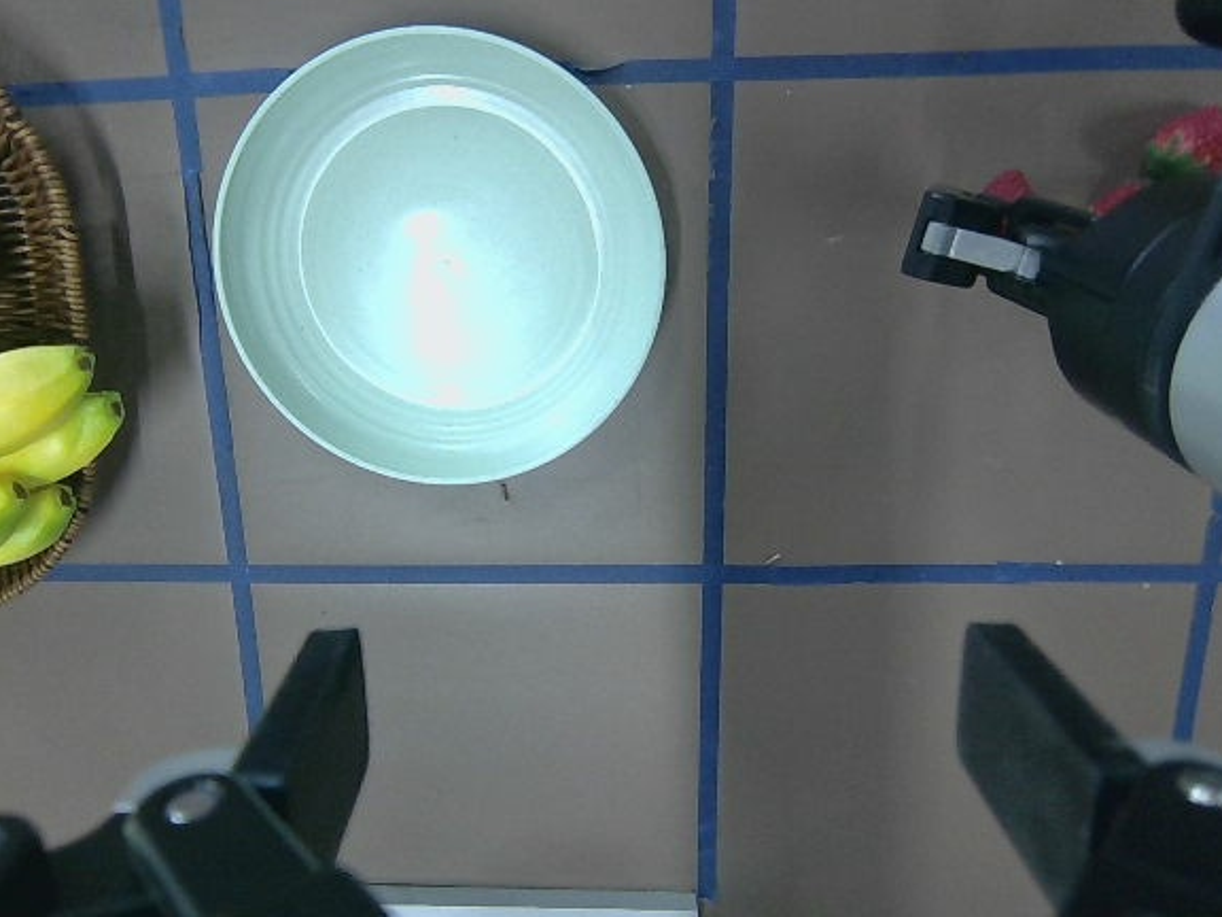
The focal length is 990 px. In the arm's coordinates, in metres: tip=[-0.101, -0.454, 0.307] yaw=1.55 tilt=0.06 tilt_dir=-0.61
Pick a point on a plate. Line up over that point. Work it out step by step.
Plate: pixel (442, 257)
Where the gripper would land: (650, 329)
Error right in the picture ≈ -0.094 m
Error up in the picture ≈ 0.031 m
Picture right, in the arm's axes = (cos(yaw), sin(yaw)) = (cos(1.55), sin(1.55)) = (0.021, 1.000)
Picture up, in the arm's axes = (-sin(yaw), cos(yaw)) = (-1.000, 0.021)
Move = error right · picture right + error up · picture up = -0.094 · (0.021, 1.000) + 0.031 · (-1.000, 0.021) = (-0.033, -0.093) m
Goal = tip + move = (-0.101, -0.454) + (-0.033, -0.093) = (-0.134, -0.547) m
Length of the move = √((-0.033)² + (-0.093)²) = 0.099 m
Lined up already (within 0.02 m)? 0.099 ≥ 0.02, so no
